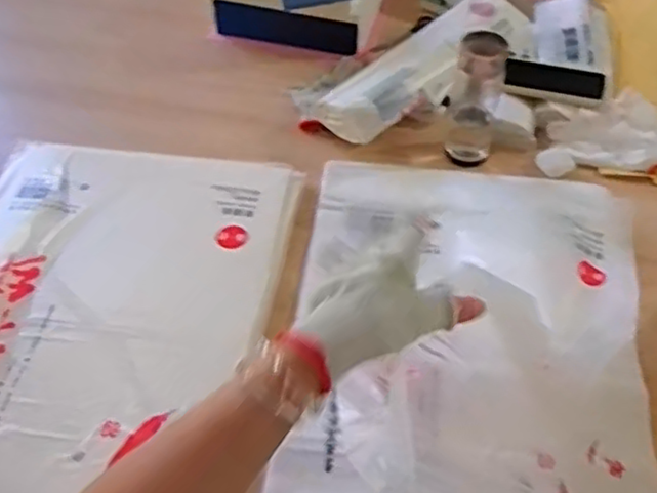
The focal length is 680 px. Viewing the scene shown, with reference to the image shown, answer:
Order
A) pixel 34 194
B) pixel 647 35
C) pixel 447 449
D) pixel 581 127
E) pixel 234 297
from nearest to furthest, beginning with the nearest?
pixel 447 449
pixel 234 297
pixel 34 194
pixel 581 127
pixel 647 35

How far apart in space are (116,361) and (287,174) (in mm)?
337

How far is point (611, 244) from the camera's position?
0.86m

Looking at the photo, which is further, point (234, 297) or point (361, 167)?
point (361, 167)

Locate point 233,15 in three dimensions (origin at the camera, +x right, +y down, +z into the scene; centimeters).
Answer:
(-15.6, -38.7, 117.1)

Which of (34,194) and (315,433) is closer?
(315,433)

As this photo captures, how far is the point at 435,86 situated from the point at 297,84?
0.745ft

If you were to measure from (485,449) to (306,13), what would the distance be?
2.448 feet

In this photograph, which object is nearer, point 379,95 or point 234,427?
point 234,427

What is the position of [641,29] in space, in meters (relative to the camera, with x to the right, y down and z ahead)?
(0.557, -0.385, 1.184)

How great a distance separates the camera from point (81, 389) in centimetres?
74.2

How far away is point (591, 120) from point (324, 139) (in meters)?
0.40

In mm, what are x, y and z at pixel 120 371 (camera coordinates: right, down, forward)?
(-225, 137, 757)

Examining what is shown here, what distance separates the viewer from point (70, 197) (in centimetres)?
91.9

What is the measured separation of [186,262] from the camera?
33.25 inches

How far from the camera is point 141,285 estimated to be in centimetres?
82.8

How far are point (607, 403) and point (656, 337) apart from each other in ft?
0.42

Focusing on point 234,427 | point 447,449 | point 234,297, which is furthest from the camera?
point 234,297

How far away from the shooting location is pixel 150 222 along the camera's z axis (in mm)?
883

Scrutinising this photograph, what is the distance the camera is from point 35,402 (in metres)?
0.73

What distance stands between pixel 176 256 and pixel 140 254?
44 mm

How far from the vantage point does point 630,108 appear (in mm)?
987

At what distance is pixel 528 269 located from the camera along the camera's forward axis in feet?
2.74
